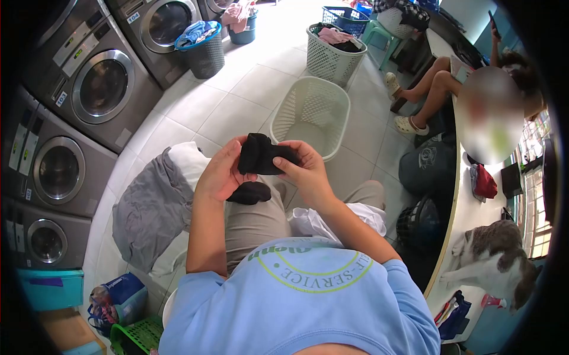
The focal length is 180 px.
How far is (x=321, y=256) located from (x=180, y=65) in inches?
64.92

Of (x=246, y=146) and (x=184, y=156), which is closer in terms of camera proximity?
(x=246, y=146)

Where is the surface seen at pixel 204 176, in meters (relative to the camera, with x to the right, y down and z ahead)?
(-0.127, -0.004, 0.293)

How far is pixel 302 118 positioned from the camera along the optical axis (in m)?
1.095

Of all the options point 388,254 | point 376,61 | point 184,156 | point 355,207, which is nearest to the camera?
point 388,254

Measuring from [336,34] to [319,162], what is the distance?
42.34 inches

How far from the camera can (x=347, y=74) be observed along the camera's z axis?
107.6 centimetres

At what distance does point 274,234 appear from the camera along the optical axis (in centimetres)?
48.5

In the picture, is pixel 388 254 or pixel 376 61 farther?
pixel 376 61

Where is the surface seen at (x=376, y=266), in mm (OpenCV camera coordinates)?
(163, 146, 247)

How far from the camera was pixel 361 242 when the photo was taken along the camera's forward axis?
0.308 meters

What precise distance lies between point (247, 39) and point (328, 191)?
168.1 centimetres

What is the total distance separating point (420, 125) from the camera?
823 mm

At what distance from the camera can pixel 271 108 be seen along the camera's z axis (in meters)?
1.218

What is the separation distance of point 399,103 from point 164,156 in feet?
5.202

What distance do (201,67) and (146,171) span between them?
3.124 ft

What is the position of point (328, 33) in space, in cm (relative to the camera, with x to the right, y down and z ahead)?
(32.2, -96.1, 87.7)

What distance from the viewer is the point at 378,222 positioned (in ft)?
1.589

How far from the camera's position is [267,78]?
4.007ft

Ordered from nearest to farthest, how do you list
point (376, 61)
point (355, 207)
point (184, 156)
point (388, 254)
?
point (388, 254) → point (355, 207) → point (184, 156) → point (376, 61)

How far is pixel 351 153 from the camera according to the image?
116.8 cm

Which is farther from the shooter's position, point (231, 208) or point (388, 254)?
point (231, 208)

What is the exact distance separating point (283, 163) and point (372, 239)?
22.4cm
